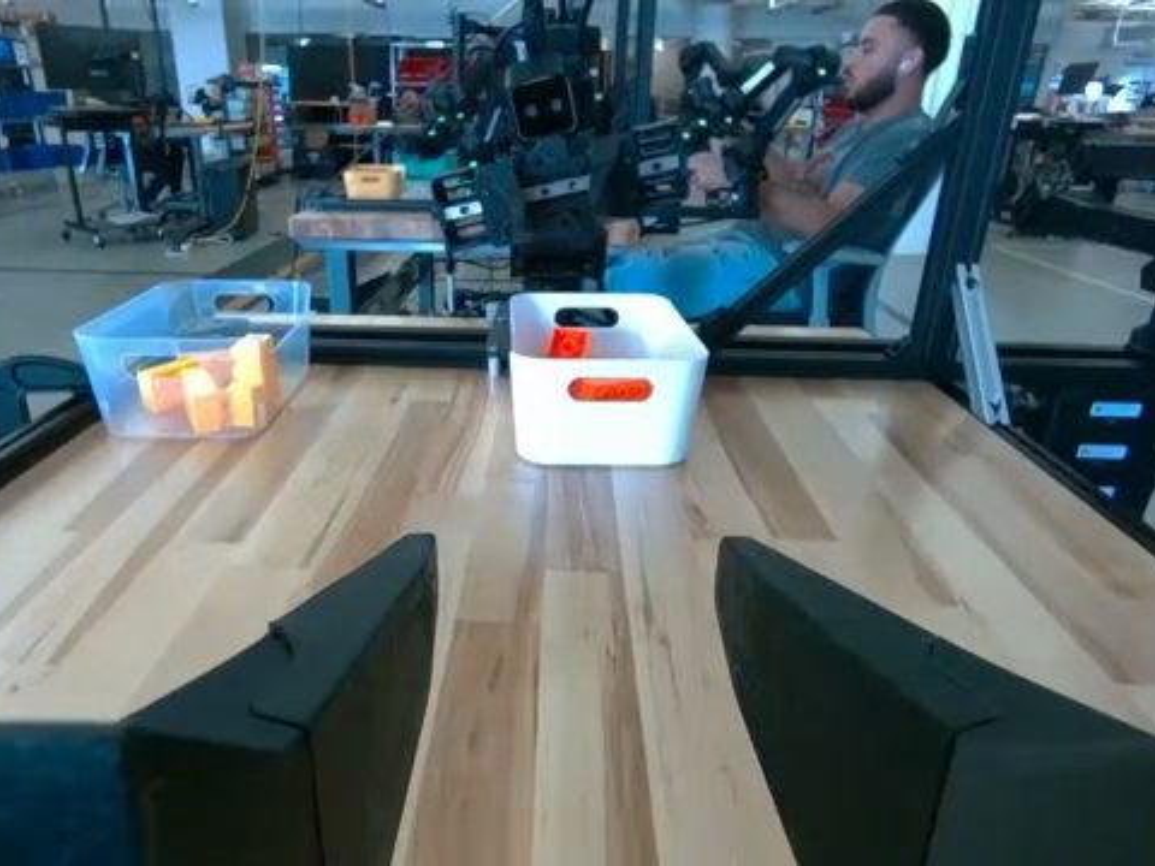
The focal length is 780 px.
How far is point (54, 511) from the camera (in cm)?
49.3
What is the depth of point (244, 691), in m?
0.063
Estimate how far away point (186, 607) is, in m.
0.405
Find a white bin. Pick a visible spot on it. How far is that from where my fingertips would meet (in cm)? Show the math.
Where the fingertips would meet: pixel (593, 576), depth ≈ 11.0 cm
White bin: pixel (576, 431), depth ≈ 55.2 cm
Ahead = object depth - fingertip depth = 55.2 - 11.0 = 44.2 cm
Right of the fingertips ≈ 2.9 cm
Down from the fingertips ≈ -2.5 cm
Total distance = sqrt(ahead^2 + right^2 + down^2) = sqrt(44.2^2 + 2.9^2 + (-2.5)^2) = 44.4 cm
